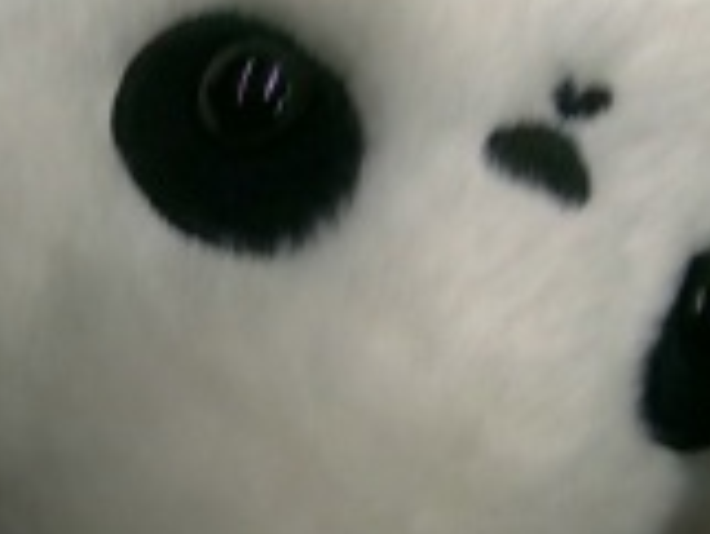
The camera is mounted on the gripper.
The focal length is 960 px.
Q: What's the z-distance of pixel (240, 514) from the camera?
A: That's 9.6cm.
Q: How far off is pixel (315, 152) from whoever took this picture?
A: Somewhere near 8.8cm.
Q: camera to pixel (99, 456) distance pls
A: Its depth is about 9.2cm.
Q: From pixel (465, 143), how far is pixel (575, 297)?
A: Close to 1.9cm.
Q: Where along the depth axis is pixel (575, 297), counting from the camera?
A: It's 9.7cm away.
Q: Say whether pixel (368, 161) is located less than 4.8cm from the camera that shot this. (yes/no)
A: no
